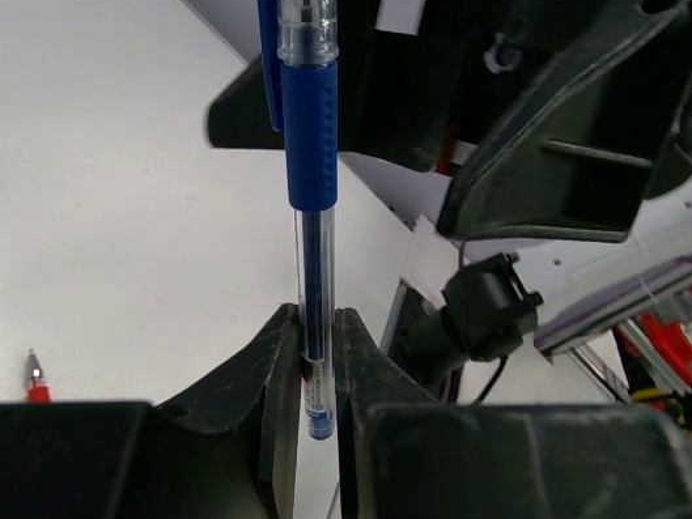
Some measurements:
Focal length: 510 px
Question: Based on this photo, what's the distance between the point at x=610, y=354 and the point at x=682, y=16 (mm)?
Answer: Approx. 1112 mm

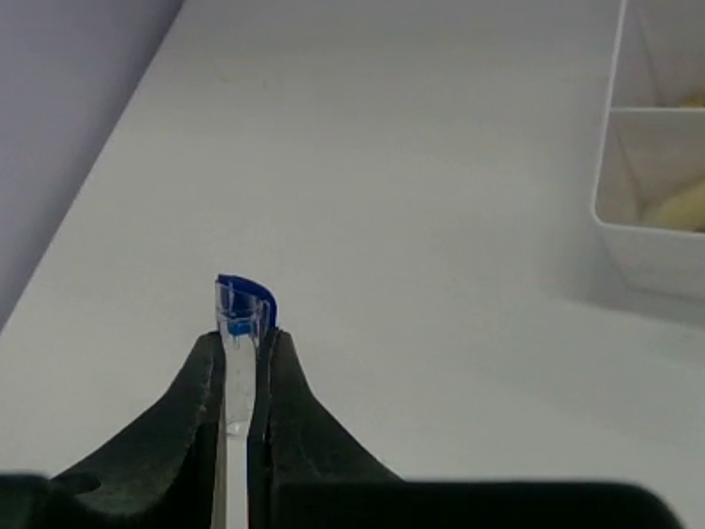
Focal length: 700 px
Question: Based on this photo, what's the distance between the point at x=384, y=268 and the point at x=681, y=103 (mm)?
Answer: Approx. 188 mm

